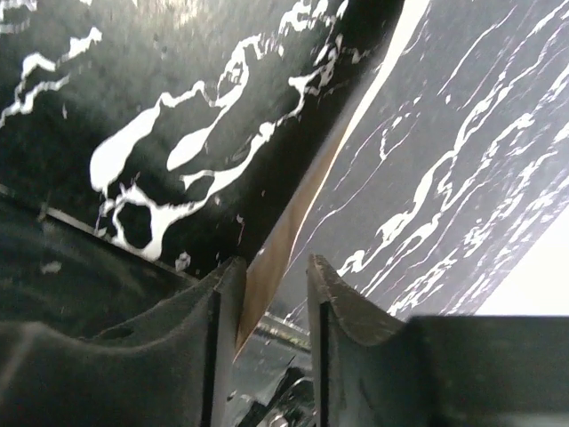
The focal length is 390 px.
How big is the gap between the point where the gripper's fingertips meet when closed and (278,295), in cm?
4.0

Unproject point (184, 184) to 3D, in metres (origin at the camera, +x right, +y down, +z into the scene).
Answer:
(-0.030, -0.009, 0.117)

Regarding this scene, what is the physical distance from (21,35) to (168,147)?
0.133ft

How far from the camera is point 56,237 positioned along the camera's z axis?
0.103 meters

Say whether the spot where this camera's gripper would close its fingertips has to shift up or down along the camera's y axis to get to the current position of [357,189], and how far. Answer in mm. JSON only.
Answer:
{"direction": "up", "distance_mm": 30}

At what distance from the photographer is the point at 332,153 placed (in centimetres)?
14.7

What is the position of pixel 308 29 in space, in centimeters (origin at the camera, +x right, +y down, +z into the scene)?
(0.7, -5.4, 11.4)

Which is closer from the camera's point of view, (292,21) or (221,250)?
(292,21)

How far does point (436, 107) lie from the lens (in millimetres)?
179

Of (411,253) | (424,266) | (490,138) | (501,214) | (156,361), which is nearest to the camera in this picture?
(156,361)

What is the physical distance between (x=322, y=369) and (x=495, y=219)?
0.953ft

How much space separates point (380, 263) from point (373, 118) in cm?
10.8

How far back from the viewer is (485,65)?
187 mm

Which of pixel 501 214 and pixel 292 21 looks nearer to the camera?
pixel 292 21

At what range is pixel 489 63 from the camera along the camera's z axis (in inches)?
7.41

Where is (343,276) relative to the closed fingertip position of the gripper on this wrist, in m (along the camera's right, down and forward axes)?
(0.038, 0.016, 0.065)

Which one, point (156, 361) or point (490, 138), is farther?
point (490, 138)

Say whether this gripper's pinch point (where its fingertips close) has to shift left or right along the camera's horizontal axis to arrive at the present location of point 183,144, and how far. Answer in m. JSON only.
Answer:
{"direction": "left", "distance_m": 0.023}

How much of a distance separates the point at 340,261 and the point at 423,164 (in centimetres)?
6.7

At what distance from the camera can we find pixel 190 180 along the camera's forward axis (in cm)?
11.7

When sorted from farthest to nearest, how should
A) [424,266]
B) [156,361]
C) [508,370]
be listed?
[424,266] → [156,361] → [508,370]

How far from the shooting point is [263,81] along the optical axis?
0.375 feet

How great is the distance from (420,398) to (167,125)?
0.089 m

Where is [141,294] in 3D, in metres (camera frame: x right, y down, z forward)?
(-0.049, 0.028, 0.132)

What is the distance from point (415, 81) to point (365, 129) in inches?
1.18

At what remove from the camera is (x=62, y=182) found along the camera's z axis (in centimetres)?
9.5

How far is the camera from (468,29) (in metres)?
0.162
